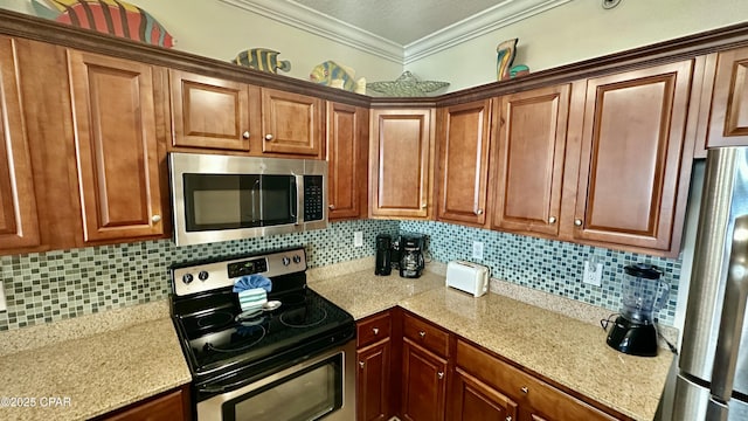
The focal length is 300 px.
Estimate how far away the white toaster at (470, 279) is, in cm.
203.2
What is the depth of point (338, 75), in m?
2.061
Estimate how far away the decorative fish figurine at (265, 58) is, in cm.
171.5
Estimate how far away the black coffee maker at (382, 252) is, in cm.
239.5
